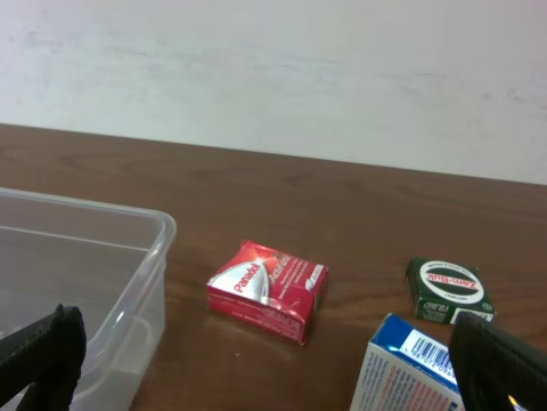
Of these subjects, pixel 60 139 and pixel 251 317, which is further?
pixel 60 139

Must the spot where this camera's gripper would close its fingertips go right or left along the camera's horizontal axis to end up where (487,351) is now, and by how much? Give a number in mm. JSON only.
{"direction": "right", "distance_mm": 49}

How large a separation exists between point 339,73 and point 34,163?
450 mm

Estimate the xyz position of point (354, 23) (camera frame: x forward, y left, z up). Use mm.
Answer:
(499, -110, 246)

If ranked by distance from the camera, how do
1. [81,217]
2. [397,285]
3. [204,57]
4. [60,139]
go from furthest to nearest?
[60,139]
[204,57]
[397,285]
[81,217]

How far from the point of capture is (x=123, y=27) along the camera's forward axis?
1.712 ft

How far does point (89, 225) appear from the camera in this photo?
0.904ft

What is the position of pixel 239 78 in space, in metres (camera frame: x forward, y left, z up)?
(0.546, 0.050, 0.188)

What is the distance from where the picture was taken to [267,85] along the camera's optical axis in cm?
54.8

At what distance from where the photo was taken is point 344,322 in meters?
0.319

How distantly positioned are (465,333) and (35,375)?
97 millimetres

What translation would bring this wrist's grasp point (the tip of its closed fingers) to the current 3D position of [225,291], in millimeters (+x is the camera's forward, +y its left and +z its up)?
(201, 37, -34)

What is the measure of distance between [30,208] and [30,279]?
0.261 feet

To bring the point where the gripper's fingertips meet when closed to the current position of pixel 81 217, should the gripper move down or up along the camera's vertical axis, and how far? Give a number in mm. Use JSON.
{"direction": "up", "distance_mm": 25}

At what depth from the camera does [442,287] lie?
12.90 inches

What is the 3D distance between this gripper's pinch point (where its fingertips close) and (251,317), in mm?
212

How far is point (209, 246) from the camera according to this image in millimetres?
392

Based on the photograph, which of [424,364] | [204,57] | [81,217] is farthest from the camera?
[204,57]

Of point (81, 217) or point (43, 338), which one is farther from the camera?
point (81, 217)

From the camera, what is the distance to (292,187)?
519 millimetres

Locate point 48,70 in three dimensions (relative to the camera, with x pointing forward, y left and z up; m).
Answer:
(0.561, 0.349, 0.209)

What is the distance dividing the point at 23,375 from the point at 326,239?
367mm

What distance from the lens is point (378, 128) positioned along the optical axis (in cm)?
56.9

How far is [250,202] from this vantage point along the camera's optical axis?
473 mm

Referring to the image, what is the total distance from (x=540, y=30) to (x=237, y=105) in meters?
0.422

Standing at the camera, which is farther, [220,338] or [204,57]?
[204,57]

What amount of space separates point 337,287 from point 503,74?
40.2 cm
